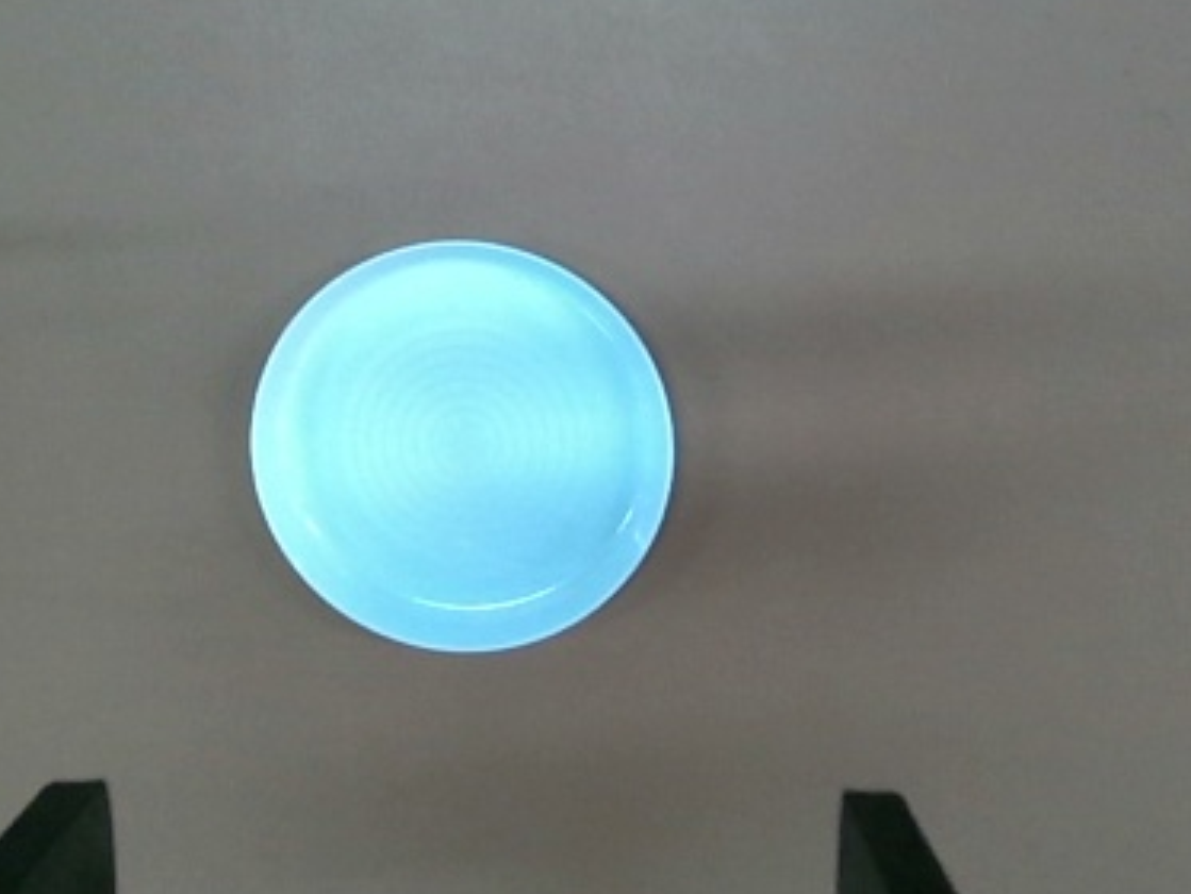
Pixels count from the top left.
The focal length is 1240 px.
Teleop here, how wide is the plate at x=458, y=416 so I can set the jaws?
=> 18.4 cm.
